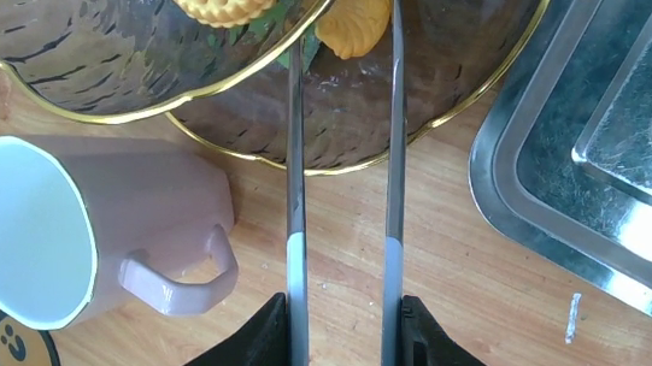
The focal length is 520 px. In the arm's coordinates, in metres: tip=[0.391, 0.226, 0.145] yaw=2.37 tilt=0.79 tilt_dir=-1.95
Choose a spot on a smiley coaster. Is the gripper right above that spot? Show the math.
Smiley coaster: pixel (22, 352)
Where the gripper would land: (449, 243)
Gap right in the image ≈ -0.341 m
Gap up in the image ≈ -0.107 m
Image right, in the arm's axes = (cos(yaw), sin(yaw)) = (cos(2.37), sin(2.37)) = (-0.717, 0.697)
Image up, in the arm's axes = (-sin(yaw), cos(yaw)) = (-0.697, -0.717)
Move = gap right · image right + gap up · image up = -0.341 · (-0.717, 0.697) + (-0.107) · (-0.697, -0.717) = (0.319, -0.161) m
Goal = tip + move = (0.391, 0.226) + (0.319, -0.161) = (0.710, 0.065) m
Distance to move = √(0.319² + (-0.161)²) = 0.357 m
Lined up (within 0.02 m)? 0.357 ≥ 0.02, so no
